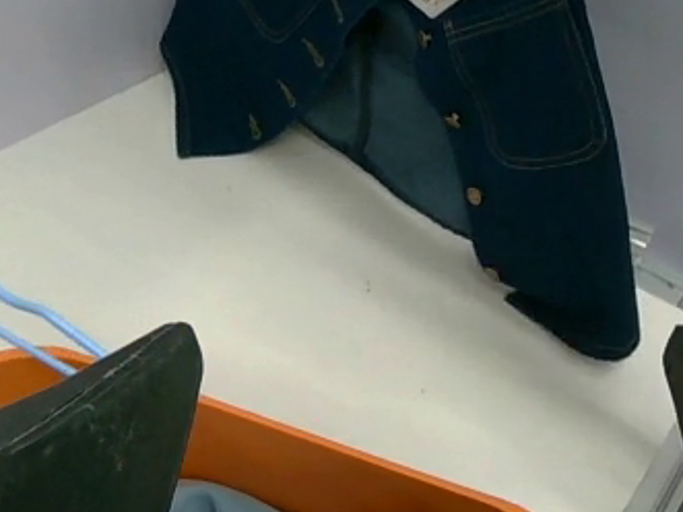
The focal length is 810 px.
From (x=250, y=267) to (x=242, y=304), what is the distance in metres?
0.048

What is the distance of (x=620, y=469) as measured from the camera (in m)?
0.623

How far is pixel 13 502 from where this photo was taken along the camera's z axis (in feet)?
0.296

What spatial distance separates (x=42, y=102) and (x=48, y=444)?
85.6 cm

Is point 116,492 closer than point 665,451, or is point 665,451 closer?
point 116,492

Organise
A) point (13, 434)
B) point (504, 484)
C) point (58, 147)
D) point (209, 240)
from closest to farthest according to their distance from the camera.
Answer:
1. point (13, 434)
2. point (504, 484)
3. point (209, 240)
4. point (58, 147)

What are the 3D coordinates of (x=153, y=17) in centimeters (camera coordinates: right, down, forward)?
(-21.1, -27.3, 94.9)

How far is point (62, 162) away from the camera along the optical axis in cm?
86.7

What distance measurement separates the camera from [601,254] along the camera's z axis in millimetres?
644

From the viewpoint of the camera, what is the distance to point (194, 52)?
2.881 ft

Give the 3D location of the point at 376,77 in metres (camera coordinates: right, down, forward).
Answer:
(0.036, -0.174, 0.784)

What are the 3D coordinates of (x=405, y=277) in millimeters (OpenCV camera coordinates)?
(63, 21, 768)

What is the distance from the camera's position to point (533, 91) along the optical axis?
0.600 m

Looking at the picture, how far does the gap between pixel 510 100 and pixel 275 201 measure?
12.01 inches

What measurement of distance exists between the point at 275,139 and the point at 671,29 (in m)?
0.436

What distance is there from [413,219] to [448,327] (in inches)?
5.78

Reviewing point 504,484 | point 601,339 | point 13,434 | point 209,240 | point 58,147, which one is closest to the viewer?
point 13,434

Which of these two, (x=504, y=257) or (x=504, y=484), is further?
(x=504, y=257)

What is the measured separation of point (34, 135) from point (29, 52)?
0.306 feet

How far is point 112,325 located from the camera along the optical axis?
2.346 ft

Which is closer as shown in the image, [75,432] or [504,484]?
[75,432]

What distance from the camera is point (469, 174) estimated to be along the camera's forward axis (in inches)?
27.62

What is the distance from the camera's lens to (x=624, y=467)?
2.049ft
